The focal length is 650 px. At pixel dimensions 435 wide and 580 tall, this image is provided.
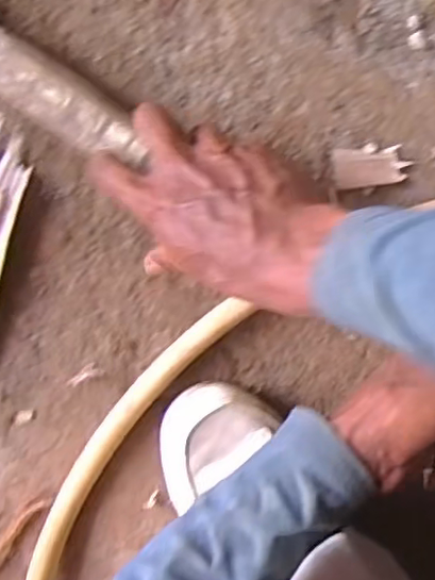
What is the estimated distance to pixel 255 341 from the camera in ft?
1.598

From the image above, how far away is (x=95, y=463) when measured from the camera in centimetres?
48.8

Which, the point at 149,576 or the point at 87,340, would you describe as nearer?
the point at 149,576

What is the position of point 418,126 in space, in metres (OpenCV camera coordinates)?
(0.144, -0.117, 0.450)

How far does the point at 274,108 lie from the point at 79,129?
0.435ft

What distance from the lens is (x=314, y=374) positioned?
489 mm

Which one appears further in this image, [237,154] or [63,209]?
[63,209]

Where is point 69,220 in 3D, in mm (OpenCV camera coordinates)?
(-102, -49, 475)

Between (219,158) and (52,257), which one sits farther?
(52,257)

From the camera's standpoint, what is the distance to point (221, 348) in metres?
0.486

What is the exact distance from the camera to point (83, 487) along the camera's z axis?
19.57 inches

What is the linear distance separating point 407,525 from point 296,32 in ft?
1.235

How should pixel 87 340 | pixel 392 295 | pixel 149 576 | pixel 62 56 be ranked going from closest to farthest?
pixel 392 295
pixel 149 576
pixel 62 56
pixel 87 340

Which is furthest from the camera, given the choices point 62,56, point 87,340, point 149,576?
point 87,340

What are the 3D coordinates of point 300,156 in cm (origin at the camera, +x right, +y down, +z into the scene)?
(6.0, -9.5, 46.0)

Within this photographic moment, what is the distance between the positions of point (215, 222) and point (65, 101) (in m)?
0.152

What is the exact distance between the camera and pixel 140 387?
1.542ft

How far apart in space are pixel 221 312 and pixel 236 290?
101 millimetres

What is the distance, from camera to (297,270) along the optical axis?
0.319 metres

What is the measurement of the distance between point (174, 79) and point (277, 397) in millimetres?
241

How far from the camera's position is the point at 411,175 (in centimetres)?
45.4

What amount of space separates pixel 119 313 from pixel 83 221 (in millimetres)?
70

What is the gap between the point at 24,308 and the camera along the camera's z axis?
481 millimetres
